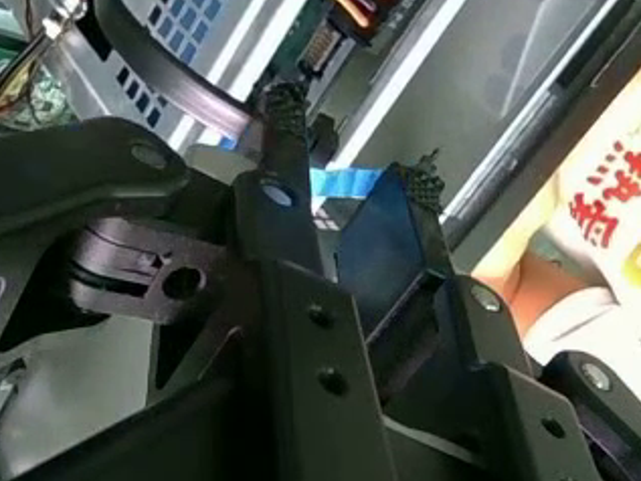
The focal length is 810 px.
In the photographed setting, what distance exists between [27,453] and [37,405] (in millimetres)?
28

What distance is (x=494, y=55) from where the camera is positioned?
0.814 ft

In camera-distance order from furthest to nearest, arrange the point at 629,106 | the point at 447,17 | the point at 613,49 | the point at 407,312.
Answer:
the point at 629,106 > the point at 613,49 > the point at 447,17 > the point at 407,312

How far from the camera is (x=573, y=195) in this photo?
0.733 m

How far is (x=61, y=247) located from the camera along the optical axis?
10.1 cm

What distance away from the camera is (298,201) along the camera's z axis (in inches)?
4.74

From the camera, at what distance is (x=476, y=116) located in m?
0.247

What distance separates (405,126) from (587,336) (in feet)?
1.755

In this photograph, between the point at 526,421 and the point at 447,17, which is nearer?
the point at 526,421

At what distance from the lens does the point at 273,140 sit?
0.136m

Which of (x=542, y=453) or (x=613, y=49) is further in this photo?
(x=613, y=49)

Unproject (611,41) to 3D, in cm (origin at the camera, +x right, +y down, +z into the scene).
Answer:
(7.6, -5.3, 21.4)

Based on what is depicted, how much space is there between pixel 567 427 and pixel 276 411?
40 mm

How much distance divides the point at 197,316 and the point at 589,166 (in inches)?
26.21

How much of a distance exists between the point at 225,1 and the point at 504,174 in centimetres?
9.4

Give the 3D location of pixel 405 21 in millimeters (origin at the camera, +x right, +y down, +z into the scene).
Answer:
(20, -52, 190)

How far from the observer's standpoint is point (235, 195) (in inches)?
4.54

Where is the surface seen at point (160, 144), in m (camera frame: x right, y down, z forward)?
(-0.023, -0.014, 0.113)

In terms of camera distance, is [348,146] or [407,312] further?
[348,146]

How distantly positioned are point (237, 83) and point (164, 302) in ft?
0.275

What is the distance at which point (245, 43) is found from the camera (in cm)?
18.3

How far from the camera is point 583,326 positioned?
0.743m

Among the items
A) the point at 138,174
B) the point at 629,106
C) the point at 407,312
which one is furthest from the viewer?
the point at 629,106
